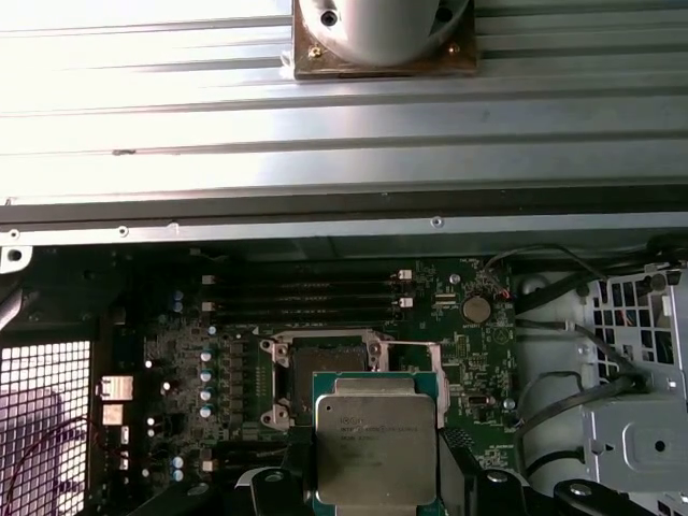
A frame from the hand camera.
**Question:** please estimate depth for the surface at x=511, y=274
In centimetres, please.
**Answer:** 32.8 cm.

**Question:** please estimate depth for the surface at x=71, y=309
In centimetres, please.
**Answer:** 25.2 cm.

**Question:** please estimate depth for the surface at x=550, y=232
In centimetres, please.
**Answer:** 18.6 cm.

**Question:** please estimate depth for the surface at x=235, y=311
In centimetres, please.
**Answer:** 33.0 cm.

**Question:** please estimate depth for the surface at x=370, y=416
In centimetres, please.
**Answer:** 13.7 cm.

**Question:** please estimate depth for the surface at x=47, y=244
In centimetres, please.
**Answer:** 18.9 cm.

